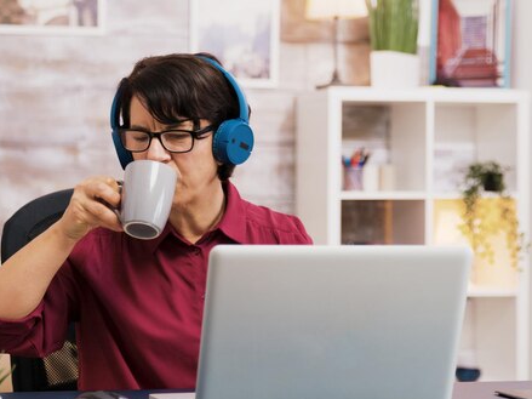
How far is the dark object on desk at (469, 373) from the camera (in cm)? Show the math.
Opposite edges: (455, 374), (481, 374)
Physical size ~ 9.0 cm
Apparent size = 481 - 455 = 26 px
Focal length ~ 1030 px
Depth = focal length * physical size / apparent size = 1030 * 9.0 / 26 = 356.5 cm
